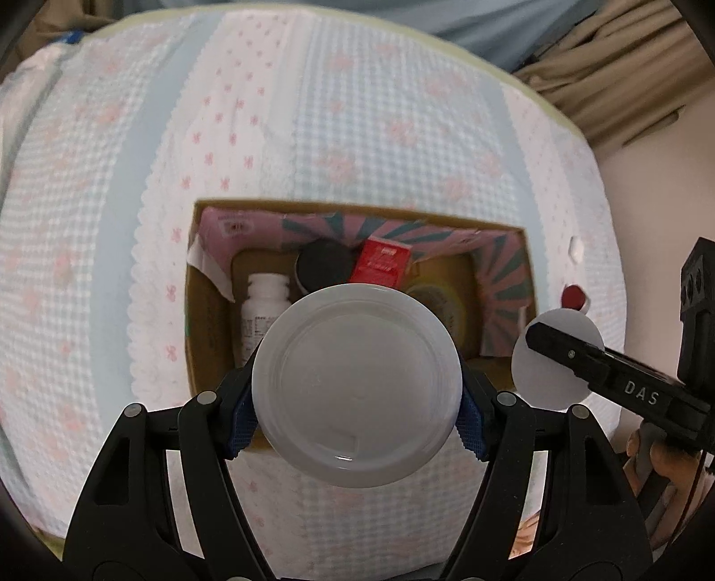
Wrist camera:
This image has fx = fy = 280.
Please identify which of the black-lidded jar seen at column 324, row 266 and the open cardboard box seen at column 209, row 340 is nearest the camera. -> the open cardboard box
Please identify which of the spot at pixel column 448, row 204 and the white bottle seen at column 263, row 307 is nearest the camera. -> the white bottle seen at column 263, row 307
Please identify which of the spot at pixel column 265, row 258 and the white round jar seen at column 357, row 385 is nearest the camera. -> the white round jar seen at column 357, row 385
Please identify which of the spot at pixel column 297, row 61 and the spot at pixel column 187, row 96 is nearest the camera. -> the spot at pixel column 187, row 96
